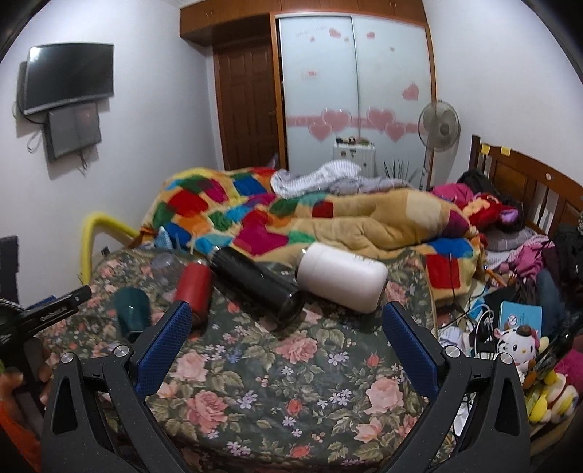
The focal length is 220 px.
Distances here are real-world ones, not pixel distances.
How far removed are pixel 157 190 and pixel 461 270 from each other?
2080 mm

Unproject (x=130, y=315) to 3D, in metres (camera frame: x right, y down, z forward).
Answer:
(-0.247, 0.121, 0.288)

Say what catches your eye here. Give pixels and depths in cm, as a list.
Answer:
- black bottle [255,280]: 34.0 cm
- patchwork blanket [292,218]: 80.7 cm

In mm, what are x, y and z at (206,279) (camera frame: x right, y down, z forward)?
(-134, 68, 372)

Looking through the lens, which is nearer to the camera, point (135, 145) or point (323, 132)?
point (135, 145)

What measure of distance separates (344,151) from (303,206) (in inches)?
43.78

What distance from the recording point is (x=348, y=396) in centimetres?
22.5

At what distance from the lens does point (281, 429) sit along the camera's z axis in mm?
197

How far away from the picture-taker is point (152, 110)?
144.8cm

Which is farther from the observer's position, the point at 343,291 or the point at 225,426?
the point at 343,291

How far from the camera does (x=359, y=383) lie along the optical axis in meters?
0.24

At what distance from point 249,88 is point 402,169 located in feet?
6.53

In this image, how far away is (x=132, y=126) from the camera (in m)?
1.26

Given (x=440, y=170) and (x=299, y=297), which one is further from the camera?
(x=440, y=170)

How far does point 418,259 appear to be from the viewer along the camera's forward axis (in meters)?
0.48

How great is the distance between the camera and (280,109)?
1835 mm

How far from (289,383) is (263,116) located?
2.78 meters

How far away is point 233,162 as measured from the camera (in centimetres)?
281.7
